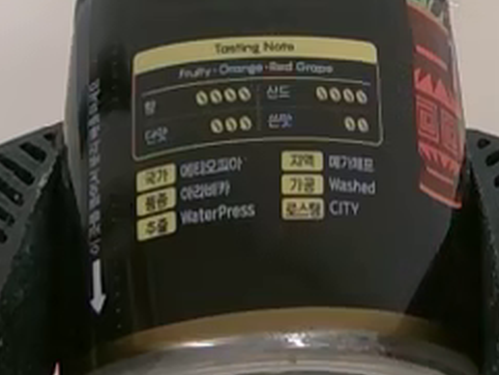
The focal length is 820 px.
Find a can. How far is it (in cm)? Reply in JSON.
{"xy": [272, 289], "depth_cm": 9.1}
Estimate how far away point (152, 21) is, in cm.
10.4
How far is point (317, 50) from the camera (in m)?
0.10
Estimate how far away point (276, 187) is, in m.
0.10
